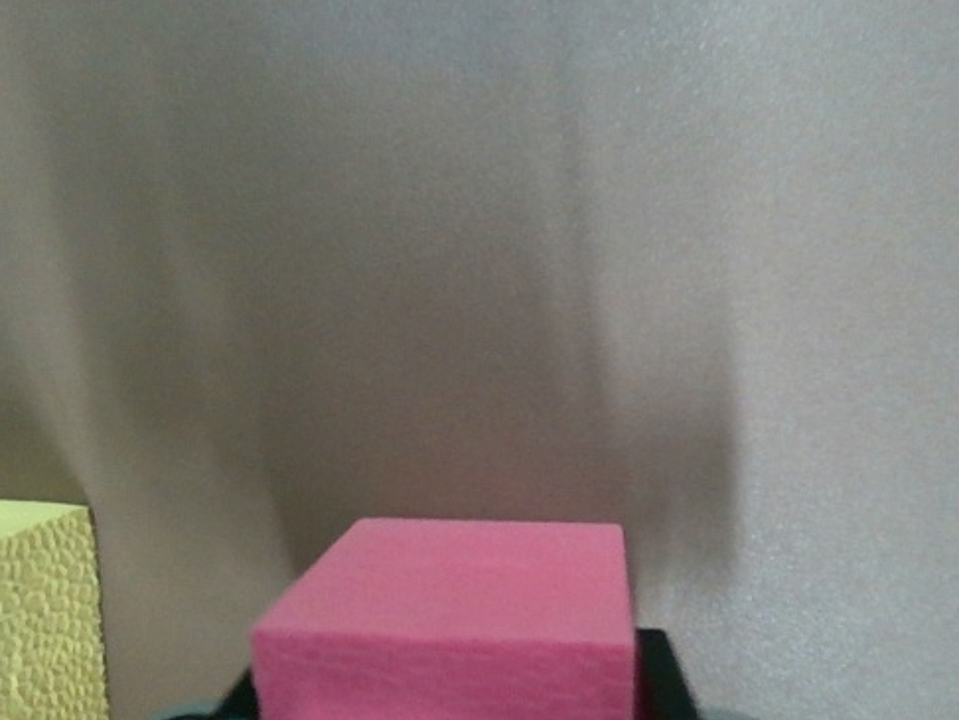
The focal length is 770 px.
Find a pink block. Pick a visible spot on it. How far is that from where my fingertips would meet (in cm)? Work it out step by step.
Where the fingertips would meet: pixel (473, 686), depth ≈ 16.4 cm
Pink block: pixel (442, 669), depth ≈ 11.2 cm
Ahead = object depth − fingertip depth = 11.2 − 16.4 = -5.2 cm
Right of the fingertips ≈ -0.1 cm
Down from the fingertips ≈ -2.2 cm
Straight-line distance = √(ahead² + right² + down²) = √((-5.2)² + (-0.1)² + (-2.2)²) = 5.6 cm
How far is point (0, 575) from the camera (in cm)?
15.6
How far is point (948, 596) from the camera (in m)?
0.163
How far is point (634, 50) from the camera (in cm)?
15.7
